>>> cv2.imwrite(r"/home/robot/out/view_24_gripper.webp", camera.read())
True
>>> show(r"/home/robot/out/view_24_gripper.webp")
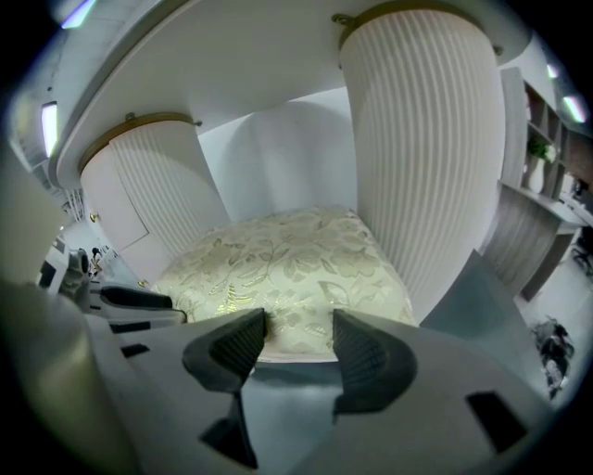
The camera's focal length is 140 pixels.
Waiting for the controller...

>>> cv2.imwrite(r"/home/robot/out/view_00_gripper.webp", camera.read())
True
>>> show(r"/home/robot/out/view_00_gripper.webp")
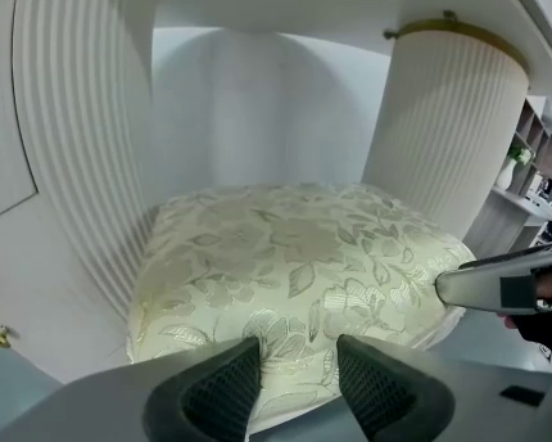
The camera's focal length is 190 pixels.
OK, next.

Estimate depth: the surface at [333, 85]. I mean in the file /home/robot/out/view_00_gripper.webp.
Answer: approx. 21.1 in
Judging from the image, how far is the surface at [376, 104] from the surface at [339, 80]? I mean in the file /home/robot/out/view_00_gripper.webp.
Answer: approx. 6.7 in
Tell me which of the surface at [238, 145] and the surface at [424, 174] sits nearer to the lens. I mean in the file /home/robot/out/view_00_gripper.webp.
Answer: the surface at [424, 174]
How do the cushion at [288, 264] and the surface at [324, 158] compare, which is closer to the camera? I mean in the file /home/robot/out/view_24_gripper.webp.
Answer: the cushion at [288, 264]
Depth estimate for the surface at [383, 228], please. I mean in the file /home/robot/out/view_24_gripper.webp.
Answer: approx. 9.0 in
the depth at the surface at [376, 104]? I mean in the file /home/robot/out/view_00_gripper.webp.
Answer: approx. 23.2 in
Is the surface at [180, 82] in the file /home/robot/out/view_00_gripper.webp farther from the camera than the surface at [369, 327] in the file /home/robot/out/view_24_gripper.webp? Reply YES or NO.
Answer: YES
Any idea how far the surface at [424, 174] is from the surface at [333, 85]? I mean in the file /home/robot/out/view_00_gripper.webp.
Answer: approx. 17.3 in
